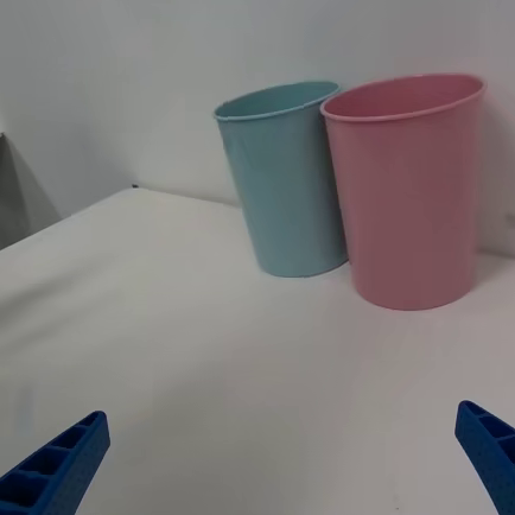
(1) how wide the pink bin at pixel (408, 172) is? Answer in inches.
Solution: About 5.5 inches.
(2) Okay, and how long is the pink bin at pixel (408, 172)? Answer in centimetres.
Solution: About 26.5 centimetres.
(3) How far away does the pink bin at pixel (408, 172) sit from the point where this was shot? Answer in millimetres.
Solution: About 441 millimetres.
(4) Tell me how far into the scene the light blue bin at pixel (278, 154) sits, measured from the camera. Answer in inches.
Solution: About 21.2 inches.
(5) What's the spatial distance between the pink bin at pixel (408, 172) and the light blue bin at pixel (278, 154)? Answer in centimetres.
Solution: About 16.3 centimetres.
